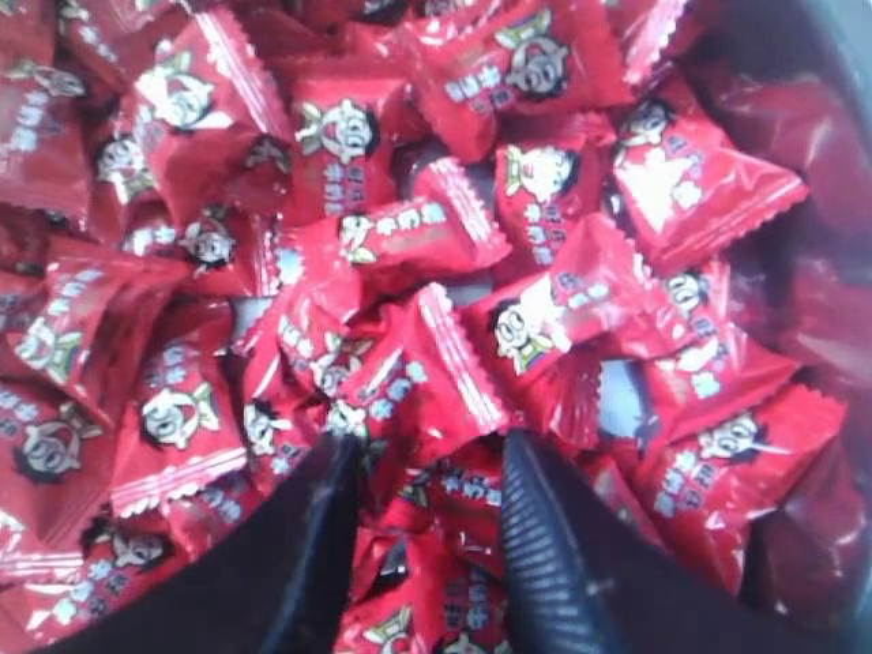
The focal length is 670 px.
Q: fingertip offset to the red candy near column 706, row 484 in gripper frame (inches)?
right: 2.0, down: 0.2, forward: 0.2
